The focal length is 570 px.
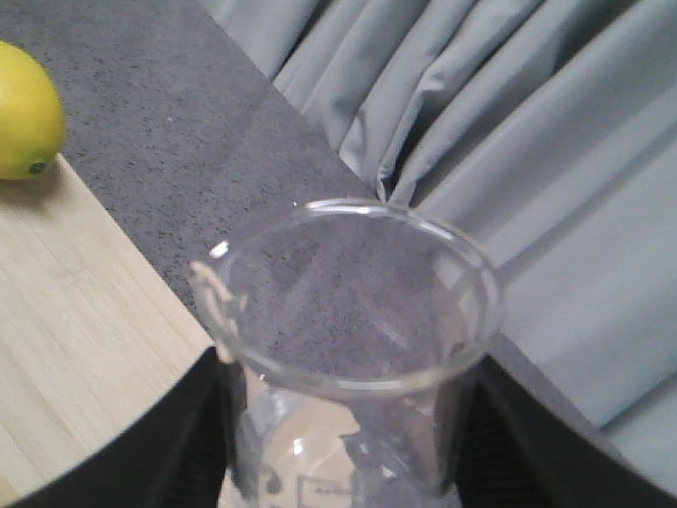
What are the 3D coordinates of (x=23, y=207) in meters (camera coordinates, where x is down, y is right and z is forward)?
(-0.026, -0.174, 0.322)

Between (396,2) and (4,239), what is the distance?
0.418 metres

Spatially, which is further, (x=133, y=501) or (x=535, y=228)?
(x=535, y=228)

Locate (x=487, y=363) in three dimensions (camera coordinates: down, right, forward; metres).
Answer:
(0.020, 0.028, 0.106)

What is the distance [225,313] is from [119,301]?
24.2 cm

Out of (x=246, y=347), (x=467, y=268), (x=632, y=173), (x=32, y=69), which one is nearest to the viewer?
(x=246, y=347)

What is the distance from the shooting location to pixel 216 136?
20.57 inches

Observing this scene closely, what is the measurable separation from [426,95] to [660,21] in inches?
7.95

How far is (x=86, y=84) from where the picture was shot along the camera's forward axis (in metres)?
0.459

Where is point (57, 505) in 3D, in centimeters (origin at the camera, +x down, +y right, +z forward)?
(2.8, -3.2, 6.7)

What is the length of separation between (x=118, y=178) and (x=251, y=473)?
0.348 m

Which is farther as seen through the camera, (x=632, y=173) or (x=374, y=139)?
(x=374, y=139)

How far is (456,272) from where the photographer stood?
0.121 m

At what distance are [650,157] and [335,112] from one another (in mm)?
320

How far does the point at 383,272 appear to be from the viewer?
0.415 ft

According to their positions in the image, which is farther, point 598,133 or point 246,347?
point 598,133

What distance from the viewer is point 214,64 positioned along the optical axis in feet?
2.000

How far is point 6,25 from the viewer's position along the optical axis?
44.8 centimetres

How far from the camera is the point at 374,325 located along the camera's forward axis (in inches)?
5.23

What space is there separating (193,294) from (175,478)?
31.2 cm

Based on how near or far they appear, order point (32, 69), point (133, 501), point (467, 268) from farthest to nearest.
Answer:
point (32, 69), point (467, 268), point (133, 501)

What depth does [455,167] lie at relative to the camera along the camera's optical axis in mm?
579

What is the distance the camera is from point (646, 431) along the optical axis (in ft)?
1.863
